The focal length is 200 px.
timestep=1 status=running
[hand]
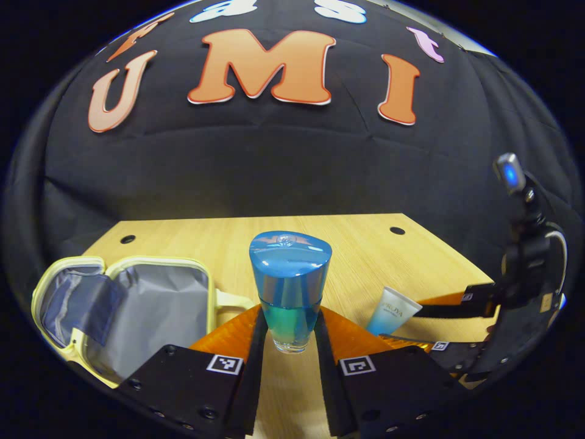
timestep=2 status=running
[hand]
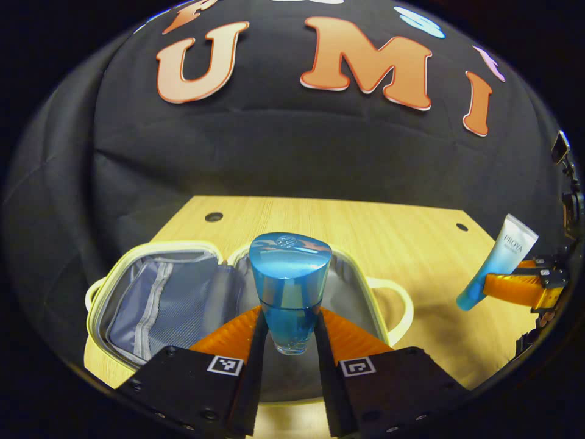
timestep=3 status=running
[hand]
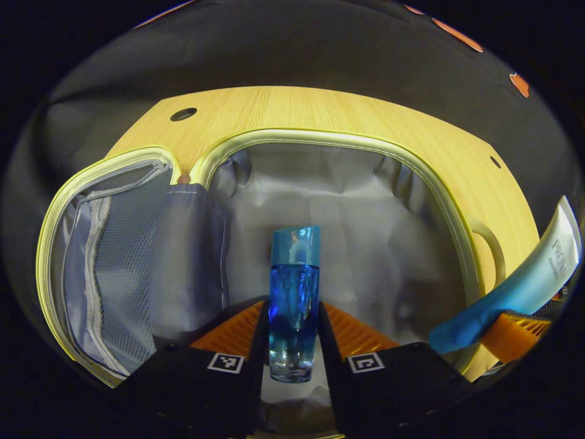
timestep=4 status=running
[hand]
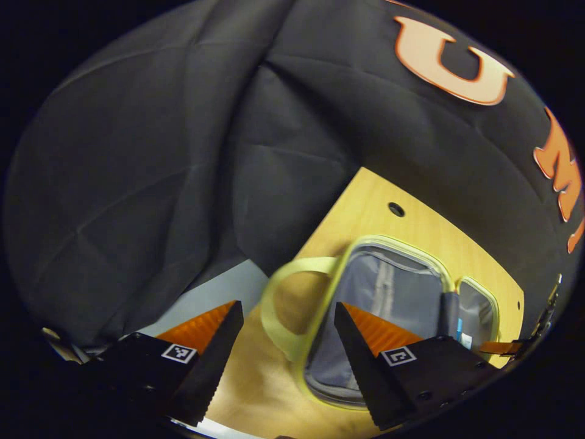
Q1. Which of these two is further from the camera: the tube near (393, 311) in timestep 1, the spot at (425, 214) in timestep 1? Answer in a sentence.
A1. That's the spot at (425, 214) in timestep 1.

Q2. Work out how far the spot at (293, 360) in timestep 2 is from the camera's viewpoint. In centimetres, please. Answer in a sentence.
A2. That's 19.5 centimeters.

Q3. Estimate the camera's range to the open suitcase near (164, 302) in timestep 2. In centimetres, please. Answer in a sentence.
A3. It's about 25.5 centimeters away.

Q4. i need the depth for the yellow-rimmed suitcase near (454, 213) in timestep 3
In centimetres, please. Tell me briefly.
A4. Roughly 13.8 centimeters.

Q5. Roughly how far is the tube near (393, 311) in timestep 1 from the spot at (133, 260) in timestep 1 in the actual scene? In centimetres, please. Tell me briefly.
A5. About 43.9 centimeters, straight-line.

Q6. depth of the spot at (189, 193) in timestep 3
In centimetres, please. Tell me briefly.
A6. Close to 12.4 centimeters.

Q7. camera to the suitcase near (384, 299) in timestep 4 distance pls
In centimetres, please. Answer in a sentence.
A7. Its depth is about 27.3 centimeters.

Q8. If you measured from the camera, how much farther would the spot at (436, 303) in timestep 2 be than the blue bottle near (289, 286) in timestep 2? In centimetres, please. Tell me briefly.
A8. Just about 21.0 centimeters.

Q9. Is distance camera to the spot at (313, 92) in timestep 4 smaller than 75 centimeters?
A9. Yes

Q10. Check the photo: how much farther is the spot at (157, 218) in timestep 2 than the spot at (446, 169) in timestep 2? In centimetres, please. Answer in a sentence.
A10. It's 17.1 centimeters deeper.

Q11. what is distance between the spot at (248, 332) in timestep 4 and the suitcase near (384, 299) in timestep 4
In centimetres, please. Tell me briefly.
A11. Roughly 22.2 centimeters in a straight line.

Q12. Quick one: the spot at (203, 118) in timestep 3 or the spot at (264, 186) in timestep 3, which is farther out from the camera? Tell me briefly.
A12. Farther: the spot at (203, 118) in timestep 3

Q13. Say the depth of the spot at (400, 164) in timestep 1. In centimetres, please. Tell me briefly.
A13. Estimated at 55.5 centimeters.

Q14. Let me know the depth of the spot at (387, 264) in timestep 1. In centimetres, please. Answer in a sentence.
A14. The depth is 42.5 centimeters.

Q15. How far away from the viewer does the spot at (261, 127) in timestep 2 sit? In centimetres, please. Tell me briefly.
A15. 48.3 centimeters or so.

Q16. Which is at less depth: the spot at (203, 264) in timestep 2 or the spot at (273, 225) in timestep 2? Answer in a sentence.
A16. The spot at (203, 264) in timestep 2 is the nearer one.

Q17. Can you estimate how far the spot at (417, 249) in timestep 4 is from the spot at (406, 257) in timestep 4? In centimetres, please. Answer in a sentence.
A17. It comes to 3.2 centimeters.

